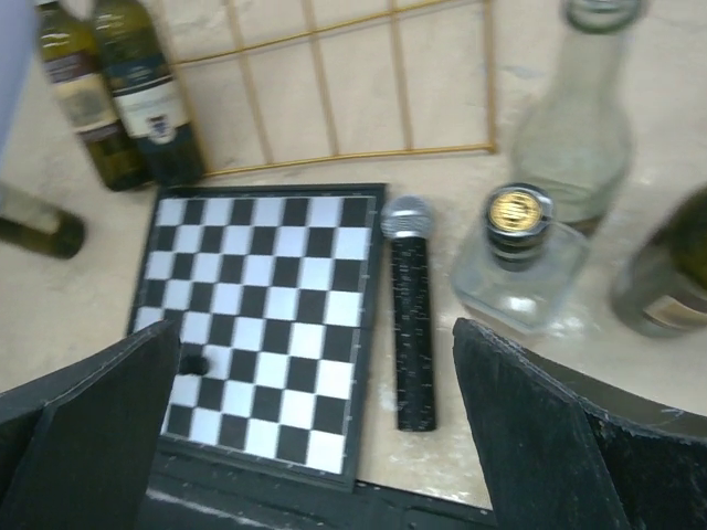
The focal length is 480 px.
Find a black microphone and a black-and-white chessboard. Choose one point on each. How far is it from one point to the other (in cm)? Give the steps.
Black microphone: pixel (407, 212), depth ~ 47.2 cm
Black-and-white chessboard: pixel (261, 273), depth ~ 54.9 cm
Gap across the image ~ 16.3 cm
Depth gap = 54.9 - 47.2 = 7.7 cm
Straight-line distance = sqrt(gap across the image**2 + depth gap**2) = sqrt(16.3**2 + 7.7**2) = 18.0 cm
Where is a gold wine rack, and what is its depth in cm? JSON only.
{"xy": [316, 30], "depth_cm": 61.5}
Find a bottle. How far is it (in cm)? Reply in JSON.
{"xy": [696, 278], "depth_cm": 26.0}
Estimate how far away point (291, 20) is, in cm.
64.9
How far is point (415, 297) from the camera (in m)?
0.460
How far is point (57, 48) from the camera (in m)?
0.539
